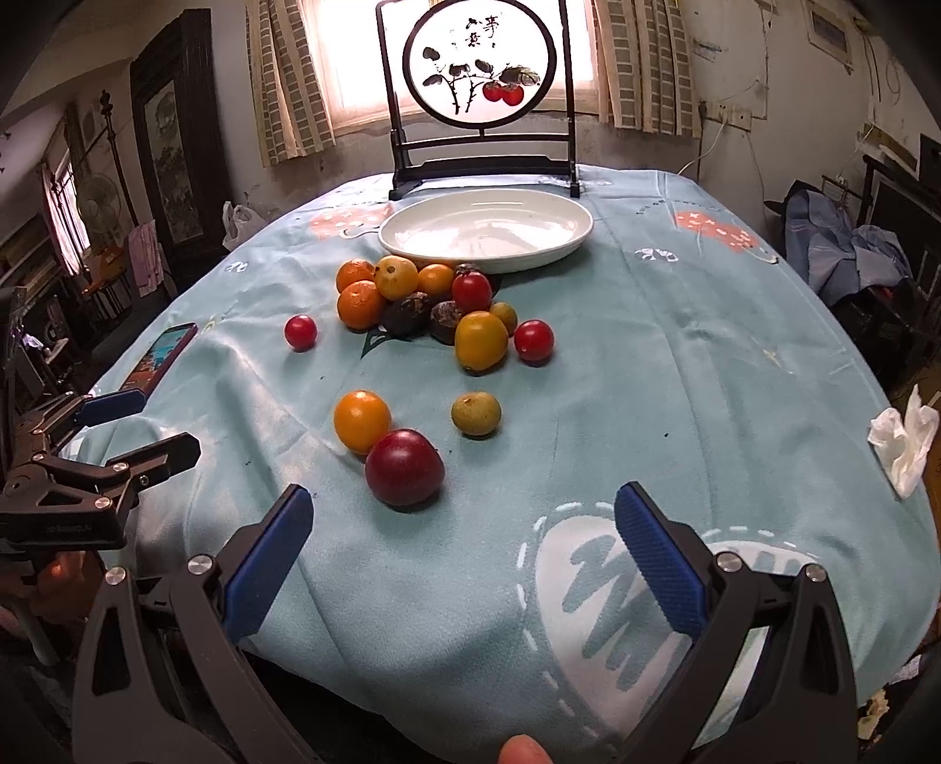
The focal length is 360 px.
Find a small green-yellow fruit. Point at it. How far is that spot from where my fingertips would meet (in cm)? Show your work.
Where the fingertips would meet: at (469, 483), depth ≈ 12.9 cm
Small green-yellow fruit: at (475, 413), depth ≈ 20.0 cm
Forward = object depth − fingertip depth = 20.0 − 12.9 = 7.1 cm
Right of the fingertips ≈ 0.4 cm
Down from the fingertips ≈ -2.0 cm
Total distance = √(forward² + right² + down²) = √(7.1² + 0.4² + (-2.0)²) = 7.4 cm
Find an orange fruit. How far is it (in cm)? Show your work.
Pixel: (362, 421)
Edge pixels: (340, 440), (381, 397)
Apparent size = √((381 − 340)² + (440 − 397)²) = 59 px
Physical size ≈ 3.4 cm
Depth = focal length × physical size ÷ apparent size = 360 × 3.4 ÷ 59 = 20.7 cm
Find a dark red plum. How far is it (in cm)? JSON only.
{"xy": [404, 468], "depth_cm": 16.4}
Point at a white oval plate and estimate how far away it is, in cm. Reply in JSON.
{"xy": [486, 230], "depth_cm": 43.8}
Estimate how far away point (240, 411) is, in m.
0.23
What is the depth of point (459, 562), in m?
0.14
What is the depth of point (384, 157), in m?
1.19
